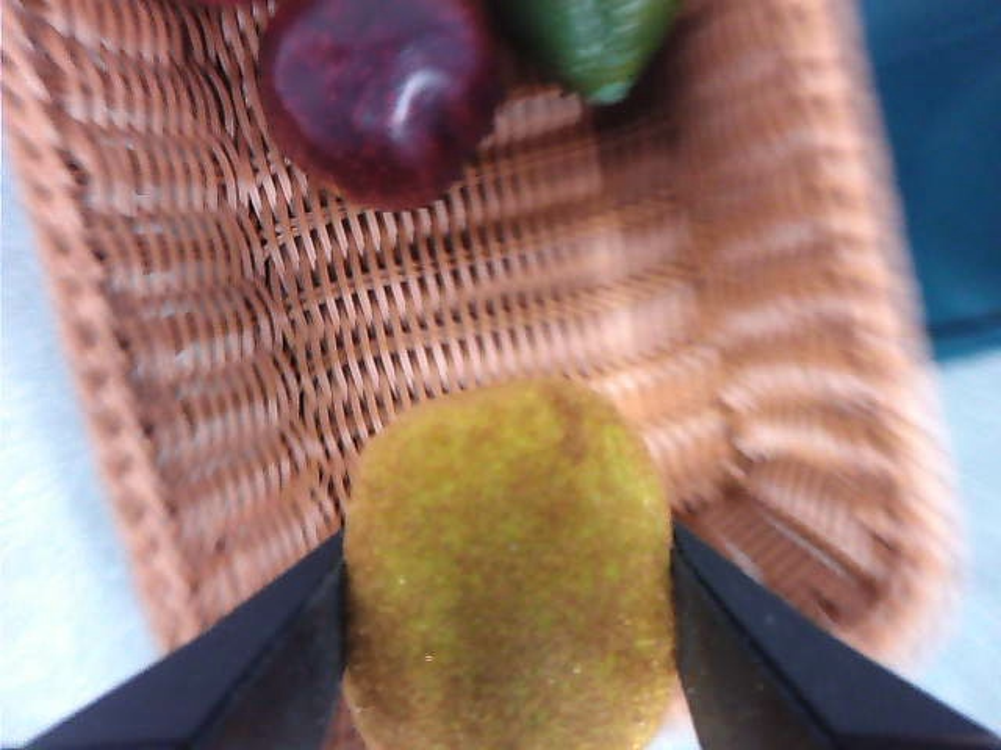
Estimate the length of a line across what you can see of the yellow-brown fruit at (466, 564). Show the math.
Real size ≈ 4.8 cm
Edge pixels: (346, 564), (670, 564)
Apparent size = 670 − 346 = 324 px
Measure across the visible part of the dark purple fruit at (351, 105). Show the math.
Real size ≈ 5.9 cm
Edge pixels: (263, 105), (498, 105)
Apparent size = 498 − 263 = 235 px
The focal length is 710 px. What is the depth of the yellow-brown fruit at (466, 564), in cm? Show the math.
Distance from the camera = focal length × real size ÷ apparent size = 710 × 4.8 ÷ 324 = 10.5 cm
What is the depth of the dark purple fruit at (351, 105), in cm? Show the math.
Distance from the camera = focal length × real size ÷ apparent size = 710 × 5.9 ÷ 235 = 17.8 cm
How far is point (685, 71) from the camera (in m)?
0.198
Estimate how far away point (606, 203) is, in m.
0.223
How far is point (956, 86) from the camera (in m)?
0.223
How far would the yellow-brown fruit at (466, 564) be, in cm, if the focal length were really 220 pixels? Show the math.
Distance from the camera = focal length × real size ÷ apparent size = 220 × 4.8 ÷ 324 = 3.3 cm
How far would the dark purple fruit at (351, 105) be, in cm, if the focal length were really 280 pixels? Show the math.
Distance from the camera = focal length × real size ÷ apparent size = 280 × 5.9 ÷ 235 = 7.0 cm
